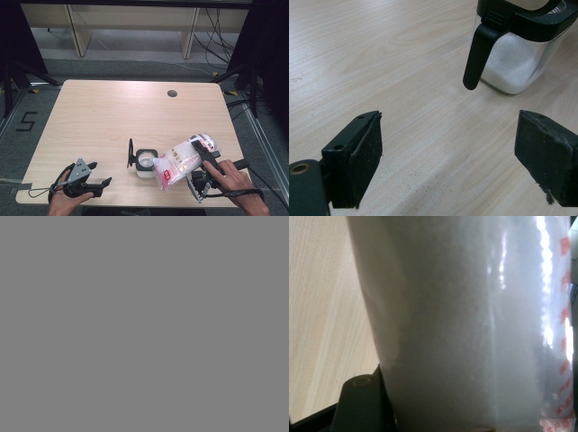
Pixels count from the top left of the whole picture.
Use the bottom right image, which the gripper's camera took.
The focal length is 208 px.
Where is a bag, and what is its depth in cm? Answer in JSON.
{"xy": [463, 319], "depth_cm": 5.8}
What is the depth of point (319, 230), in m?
0.17
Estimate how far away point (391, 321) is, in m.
0.06
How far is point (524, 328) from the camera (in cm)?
6.2
